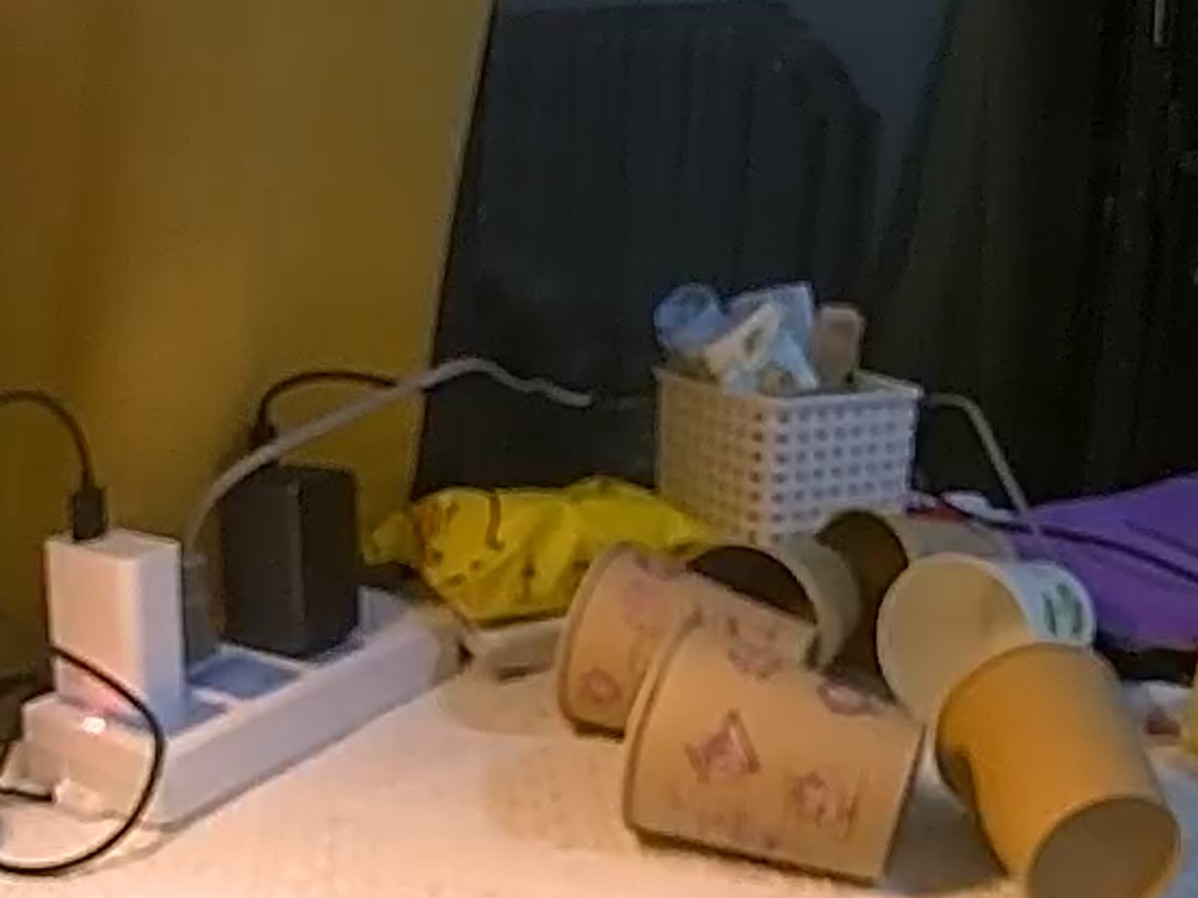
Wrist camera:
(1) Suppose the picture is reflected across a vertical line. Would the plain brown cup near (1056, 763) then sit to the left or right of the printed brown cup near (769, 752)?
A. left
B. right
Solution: A
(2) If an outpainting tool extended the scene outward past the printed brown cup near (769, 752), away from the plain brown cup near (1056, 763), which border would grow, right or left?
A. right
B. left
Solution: B
